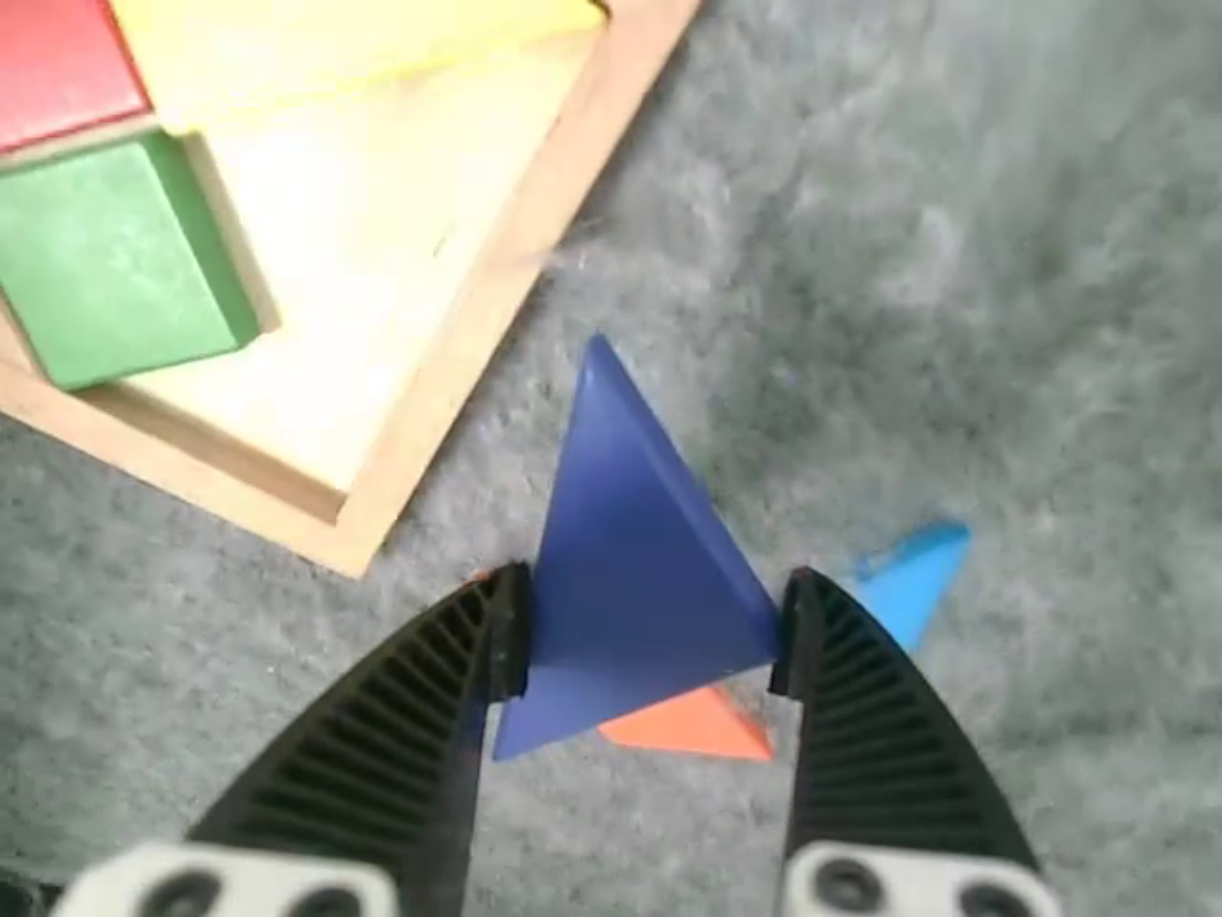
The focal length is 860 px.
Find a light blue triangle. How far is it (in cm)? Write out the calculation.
Position in the image: (915, 575)
Edges: (877, 554), (943, 591)
Apparent span = √((943 - 877)² + (591 - 554)²) = 76 px
True span ≈ 1.4 cm
Distance from the camera = focal length × true span / apparent span = 860 × 1.4 / 76 = 15.8 cm
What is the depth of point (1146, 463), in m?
0.164
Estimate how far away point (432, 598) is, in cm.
18.2
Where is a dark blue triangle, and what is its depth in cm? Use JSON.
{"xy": [631, 575], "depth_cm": 11.1}
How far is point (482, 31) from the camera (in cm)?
12.5
